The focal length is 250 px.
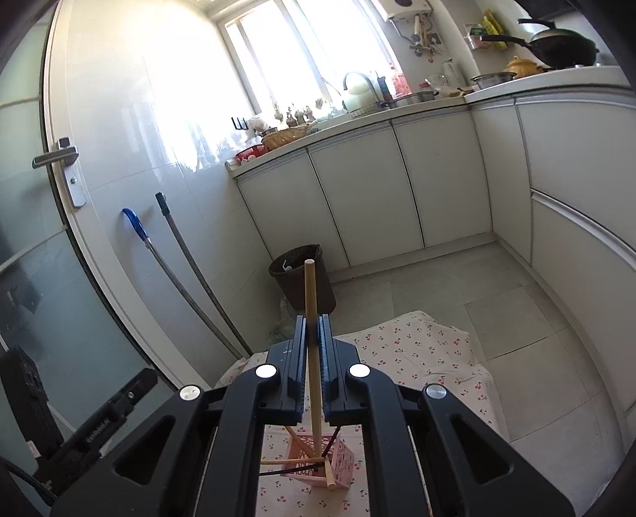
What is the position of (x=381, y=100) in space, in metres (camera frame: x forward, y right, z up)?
(1.190, 0.407, 0.968)

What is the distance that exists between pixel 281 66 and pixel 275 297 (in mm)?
1629

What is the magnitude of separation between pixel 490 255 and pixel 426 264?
35.7 cm

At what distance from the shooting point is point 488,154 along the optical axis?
2.611 ft

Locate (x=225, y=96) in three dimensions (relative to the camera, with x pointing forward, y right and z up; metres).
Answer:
(1.203, -0.549, 1.042)

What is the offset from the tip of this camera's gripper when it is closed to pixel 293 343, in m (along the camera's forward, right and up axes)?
(-0.031, -0.010, 0.003)

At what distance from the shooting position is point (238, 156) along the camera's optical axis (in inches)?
46.36

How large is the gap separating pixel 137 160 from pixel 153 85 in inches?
16.07

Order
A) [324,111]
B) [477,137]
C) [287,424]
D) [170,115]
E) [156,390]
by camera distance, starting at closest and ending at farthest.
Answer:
[287,424] → [156,390] → [170,115] → [477,137] → [324,111]

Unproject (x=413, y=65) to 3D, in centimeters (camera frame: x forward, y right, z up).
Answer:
(109.4, 64.6, 127.9)

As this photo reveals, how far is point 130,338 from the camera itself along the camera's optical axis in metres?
0.402

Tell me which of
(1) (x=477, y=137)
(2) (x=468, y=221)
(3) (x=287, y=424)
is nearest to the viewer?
(3) (x=287, y=424)

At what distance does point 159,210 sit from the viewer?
2.219ft

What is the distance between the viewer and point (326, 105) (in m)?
1.405

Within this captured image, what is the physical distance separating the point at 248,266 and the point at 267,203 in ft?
1.090

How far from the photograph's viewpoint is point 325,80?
1348 mm

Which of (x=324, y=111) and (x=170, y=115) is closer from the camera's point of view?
(x=170, y=115)

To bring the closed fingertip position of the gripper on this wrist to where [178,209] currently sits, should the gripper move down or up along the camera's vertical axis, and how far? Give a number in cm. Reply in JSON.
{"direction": "up", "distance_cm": 22.6}

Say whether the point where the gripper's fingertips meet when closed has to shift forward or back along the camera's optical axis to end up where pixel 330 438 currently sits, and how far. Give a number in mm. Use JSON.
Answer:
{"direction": "forward", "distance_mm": 145}

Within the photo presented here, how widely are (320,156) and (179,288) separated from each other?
0.802m

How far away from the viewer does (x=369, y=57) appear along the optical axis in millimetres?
1197

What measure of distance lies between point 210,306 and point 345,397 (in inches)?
33.30

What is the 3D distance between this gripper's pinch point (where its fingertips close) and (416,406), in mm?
75

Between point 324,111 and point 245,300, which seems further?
point 324,111

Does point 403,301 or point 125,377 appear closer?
point 125,377

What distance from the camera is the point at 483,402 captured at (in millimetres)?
292

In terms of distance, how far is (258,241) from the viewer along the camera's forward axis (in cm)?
125.1
